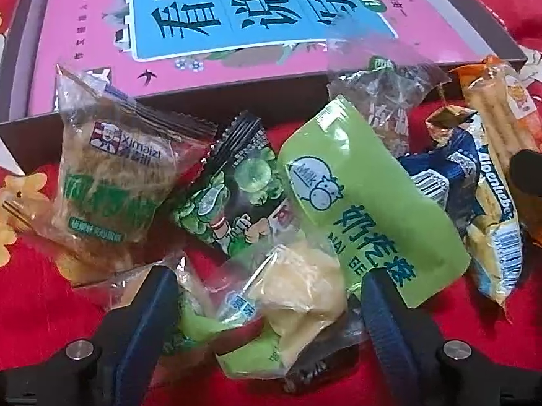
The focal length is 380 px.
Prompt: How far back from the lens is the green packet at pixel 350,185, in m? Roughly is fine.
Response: ~0.12 metres

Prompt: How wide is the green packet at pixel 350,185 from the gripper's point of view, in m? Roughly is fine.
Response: ~0.03 metres

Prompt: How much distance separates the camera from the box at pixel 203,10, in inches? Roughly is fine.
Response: ~9 inches

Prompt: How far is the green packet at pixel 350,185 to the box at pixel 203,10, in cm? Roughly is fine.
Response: ~16 centimetres

